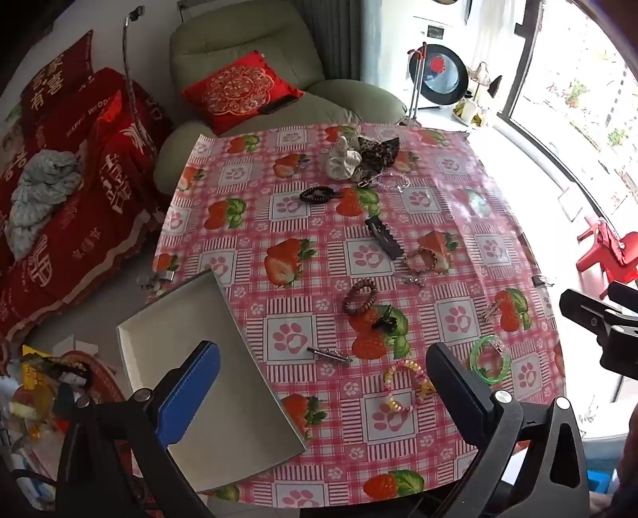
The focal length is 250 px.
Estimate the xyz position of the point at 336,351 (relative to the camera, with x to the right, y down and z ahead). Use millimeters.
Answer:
(21, 108, 323)

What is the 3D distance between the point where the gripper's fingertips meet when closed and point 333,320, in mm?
217

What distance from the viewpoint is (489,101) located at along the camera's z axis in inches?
54.41

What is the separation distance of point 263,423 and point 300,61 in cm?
144.5

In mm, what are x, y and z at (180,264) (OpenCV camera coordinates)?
(-259, -15, 401)

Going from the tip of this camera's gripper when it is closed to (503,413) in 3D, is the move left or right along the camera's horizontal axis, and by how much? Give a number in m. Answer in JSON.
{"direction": "right", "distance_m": 0.060}

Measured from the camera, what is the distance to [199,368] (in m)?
0.09

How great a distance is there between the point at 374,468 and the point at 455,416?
0.27 metres

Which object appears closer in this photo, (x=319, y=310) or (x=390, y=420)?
(x=390, y=420)

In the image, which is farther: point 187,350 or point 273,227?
point 273,227

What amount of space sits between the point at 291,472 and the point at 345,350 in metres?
0.19

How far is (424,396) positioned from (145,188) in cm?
109.9

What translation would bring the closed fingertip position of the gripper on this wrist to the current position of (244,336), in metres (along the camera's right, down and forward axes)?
(-0.103, 0.051, 0.181)

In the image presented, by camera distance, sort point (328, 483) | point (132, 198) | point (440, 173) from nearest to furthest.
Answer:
point (328, 483) < point (440, 173) < point (132, 198)

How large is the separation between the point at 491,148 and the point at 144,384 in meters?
2.39

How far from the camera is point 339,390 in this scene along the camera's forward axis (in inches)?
11.76

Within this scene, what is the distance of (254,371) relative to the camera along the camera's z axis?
1.011 ft

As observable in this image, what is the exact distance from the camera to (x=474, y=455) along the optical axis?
23.1cm

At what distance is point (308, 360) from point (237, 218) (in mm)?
288

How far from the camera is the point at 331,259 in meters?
0.39

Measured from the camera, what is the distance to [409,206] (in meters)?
0.44

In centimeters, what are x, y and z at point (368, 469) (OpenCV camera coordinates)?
(6.2, 26.2, 24.4)

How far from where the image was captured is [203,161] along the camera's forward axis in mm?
532

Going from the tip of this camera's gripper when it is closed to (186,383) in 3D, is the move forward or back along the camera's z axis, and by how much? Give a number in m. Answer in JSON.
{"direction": "back", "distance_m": 0.051}

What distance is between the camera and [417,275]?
14.57 inches

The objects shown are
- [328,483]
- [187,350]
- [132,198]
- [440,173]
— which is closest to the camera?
[328,483]

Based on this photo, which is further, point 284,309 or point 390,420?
point 284,309
